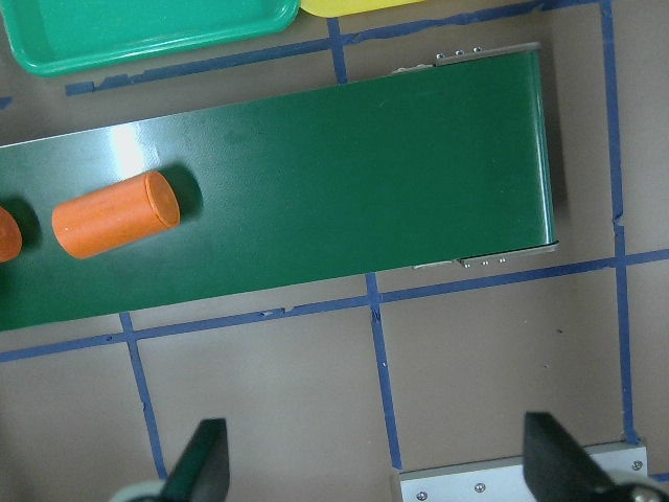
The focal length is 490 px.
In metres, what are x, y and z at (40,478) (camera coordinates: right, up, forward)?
(-0.317, -0.243, 0.516)

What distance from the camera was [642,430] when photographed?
494 millimetres

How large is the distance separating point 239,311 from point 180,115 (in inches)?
7.62

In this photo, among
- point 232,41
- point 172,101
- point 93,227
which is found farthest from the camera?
point 172,101

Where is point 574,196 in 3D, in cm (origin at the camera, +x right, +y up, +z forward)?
(22.0, 5.1, 45.1)

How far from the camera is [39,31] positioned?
42.4 centimetres

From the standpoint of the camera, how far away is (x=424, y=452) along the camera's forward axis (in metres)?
0.502

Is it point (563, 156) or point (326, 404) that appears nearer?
point (563, 156)

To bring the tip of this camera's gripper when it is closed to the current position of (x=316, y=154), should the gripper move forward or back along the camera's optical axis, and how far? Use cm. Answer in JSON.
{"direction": "forward", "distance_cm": 21.8}

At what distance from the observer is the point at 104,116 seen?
0.445m

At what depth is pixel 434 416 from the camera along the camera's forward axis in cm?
49.4

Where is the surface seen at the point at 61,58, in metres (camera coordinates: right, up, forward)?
(-0.242, 0.170, 0.426)

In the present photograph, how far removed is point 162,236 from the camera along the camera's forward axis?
1.290 feet

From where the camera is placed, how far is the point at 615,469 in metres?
0.495

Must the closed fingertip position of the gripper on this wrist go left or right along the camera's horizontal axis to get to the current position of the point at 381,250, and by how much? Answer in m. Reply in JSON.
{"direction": "right", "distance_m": 0.024}

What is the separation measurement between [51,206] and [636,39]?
51.7 cm

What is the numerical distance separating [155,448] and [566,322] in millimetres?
436

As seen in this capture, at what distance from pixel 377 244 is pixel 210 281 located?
13.9cm

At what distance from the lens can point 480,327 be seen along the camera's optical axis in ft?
1.561

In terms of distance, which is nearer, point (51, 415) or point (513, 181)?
point (513, 181)

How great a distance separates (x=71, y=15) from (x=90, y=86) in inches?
2.40

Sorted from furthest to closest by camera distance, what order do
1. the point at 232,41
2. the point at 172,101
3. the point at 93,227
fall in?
the point at 172,101, the point at 232,41, the point at 93,227

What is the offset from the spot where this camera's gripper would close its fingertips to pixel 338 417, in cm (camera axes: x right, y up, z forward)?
(-1.0, -11.2, 33.6)

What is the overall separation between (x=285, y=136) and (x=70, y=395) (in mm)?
354

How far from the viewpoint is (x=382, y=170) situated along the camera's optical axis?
379 millimetres

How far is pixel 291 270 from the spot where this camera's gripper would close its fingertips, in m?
0.242

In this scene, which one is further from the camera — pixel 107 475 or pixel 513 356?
pixel 107 475
